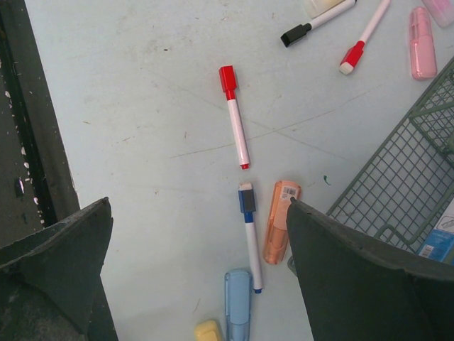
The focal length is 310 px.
Suppose the yellow highlighter at (206, 326) is pushed on its left side, camera view. Does it slide toward the orange highlighter at (275, 232)?
Answer:
yes
Would a coin placed midway between the yellow highlighter at (206, 326) and the orange highlighter at (275, 232) be on the right of the orange highlighter at (275, 232) in the photo?
Answer:
no
